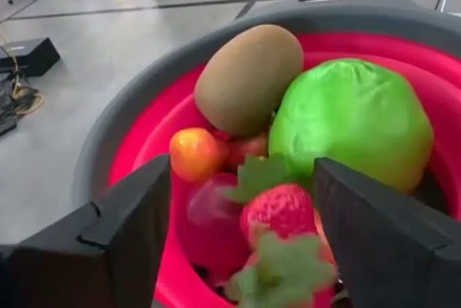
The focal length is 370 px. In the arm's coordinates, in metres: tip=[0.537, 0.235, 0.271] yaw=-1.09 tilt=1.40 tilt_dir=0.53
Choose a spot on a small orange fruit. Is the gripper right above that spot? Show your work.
Small orange fruit: pixel (198, 154)
Where the gripper would land: (272, 259)
Offset right in the picture ~ -0.030 m
Offset up in the picture ~ 0.072 m
Picture right, in the arm's axes = (cos(yaw), sin(yaw)) = (cos(-1.09), sin(-1.09)) = (0.462, -0.887)
Picture up, in the arm's axes = (-sin(yaw), cos(yaw)) = (0.887, 0.462)
Move = offset right * picture right + offset up * picture up = -0.030 * (0.462, -0.887) + 0.072 * (0.887, 0.462) = (0.050, 0.060) m
Target = tip + move = (0.537, 0.235) + (0.050, 0.060) = (0.587, 0.295) m
Distance to move = sqrt(0.050**2 + 0.060**2) = 0.078 m
Lined up (within 0.02 m)? 0.078 >= 0.02, so no
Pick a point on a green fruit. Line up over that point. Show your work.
Green fruit: pixel (355, 121)
Where the gripper would land: (272, 259)
Offset right in the picture ~ 0.046 m
Offset up in the picture ~ 0.047 m
Picture right, in the arm's axes = (cos(yaw), sin(yaw)) = (cos(-1.09), sin(-1.09)) = (0.462, -0.887)
Picture up, in the arm's axes = (-sin(yaw), cos(yaw)) = (0.887, 0.462)
Move = offset right * picture right + offset up * picture up = 0.046 * (0.462, -0.887) + 0.047 * (0.887, 0.462) = (0.063, -0.019) m
Target = tip + move = (0.537, 0.235) + (0.063, -0.019) = (0.600, 0.216) m
Distance to move = sqrt(0.063**2 + (-0.019)**2) = 0.066 m
Lined up before the move (within 0.02 m)? 0.066 >= 0.02, so no
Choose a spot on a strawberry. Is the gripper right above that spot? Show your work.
Strawberry: pixel (281, 217)
Where the gripper would land: (272, 259)
Offset right in the picture ~ 0.006 m
Offset up in the picture ~ 0.017 m
Picture right, in the arm's axes = (cos(yaw), sin(yaw)) = (cos(-1.09), sin(-1.09)) = (0.462, -0.887)
Picture up, in the arm's axes = (-sin(yaw), cos(yaw)) = (0.887, 0.462)
Move = offset right * picture right + offset up * picture up = 0.006 * (0.462, -0.887) + 0.017 * (0.887, 0.462) = (0.018, 0.003) m
Target = tip + move = (0.537, 0.235) + (0.018, 0.003) = (0.555, 0.238) m
Distance to move = sqrt(0.018**2 + 0.003**2) = 0.018 m
Lined up (within 0.02 m)? 0.018 < 0.02, so yes
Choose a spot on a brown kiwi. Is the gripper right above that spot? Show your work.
Brown kiwi: pixel (248, 75)
Where the gripper would land: (272, 259)
Offset right in the picture ~ 0.005 m (as if seen from straight overhead; perspective puts the point's pixel left of the landing spot)
Offset up in the picture ~ 0.097 m
Picture right, in the arm's axes = (cos(yaw), sin(yaw)) = (cos(-1.09), sin(-1.09)) = (0.462, -0.887)
Picture up, in the arm's axes = (-sin(yaw), cos(yaw)) = (0.887, 0.462)
Move = offset right * picture right + offset up * picture up = 0.005 * (0.462, -0.887) + 0.097 * (0.887, 0.462) = (0.088, 0.040) m
Target = tip + move = (0.537, 0.235) + (0.088, 0.040) = (0.625, 0.275) m
Distance to move = sqrt(0.088**2 + 0.040**2) = 0.097 m
Lined up (within 0.02 m)? 0.097 >= 0.02, so no
